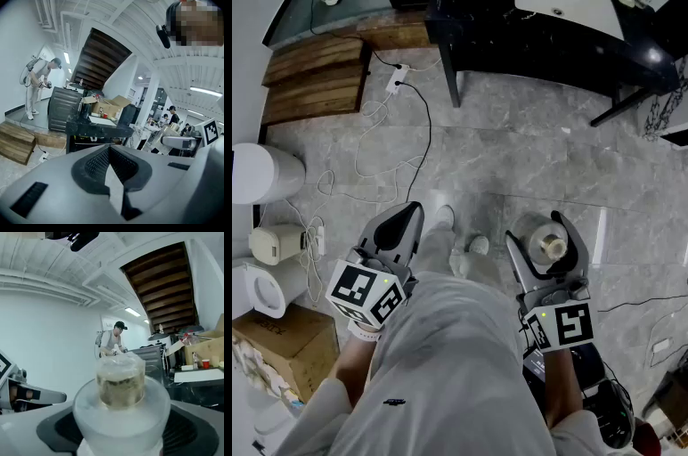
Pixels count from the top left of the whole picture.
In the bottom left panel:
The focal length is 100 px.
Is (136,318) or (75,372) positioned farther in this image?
(136,318)

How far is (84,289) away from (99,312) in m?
0.947

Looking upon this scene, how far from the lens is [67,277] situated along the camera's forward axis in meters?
1.882

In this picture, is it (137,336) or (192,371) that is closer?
(192,371)

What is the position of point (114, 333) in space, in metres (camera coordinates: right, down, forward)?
(0.043, -0.214, 1.952)

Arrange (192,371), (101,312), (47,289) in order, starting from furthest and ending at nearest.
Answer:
(101,312)
(47,289)
(192,371)

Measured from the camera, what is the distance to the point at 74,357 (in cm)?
220.4

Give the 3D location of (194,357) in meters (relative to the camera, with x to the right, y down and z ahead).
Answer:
(0.835, 0.131, 0.776)

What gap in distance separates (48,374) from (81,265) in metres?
2.193

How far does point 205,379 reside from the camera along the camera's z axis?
19.40 inches

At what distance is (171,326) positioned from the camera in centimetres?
270.0

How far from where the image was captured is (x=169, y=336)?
194.4cm

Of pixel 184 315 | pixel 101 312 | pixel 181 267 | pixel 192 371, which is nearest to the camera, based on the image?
pixel 192 371

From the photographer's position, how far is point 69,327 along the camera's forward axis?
2245 millimetres

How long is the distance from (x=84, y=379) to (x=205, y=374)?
7.560ft

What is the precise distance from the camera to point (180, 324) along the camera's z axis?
2.527m

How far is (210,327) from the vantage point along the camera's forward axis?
142.7 cm

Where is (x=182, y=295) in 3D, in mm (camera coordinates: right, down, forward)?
(1676, -1225, 1893)

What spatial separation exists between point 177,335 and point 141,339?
3.775 meters

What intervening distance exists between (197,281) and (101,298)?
248.0cm

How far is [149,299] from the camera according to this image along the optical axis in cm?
219.0

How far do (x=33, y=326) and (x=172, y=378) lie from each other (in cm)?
235.8
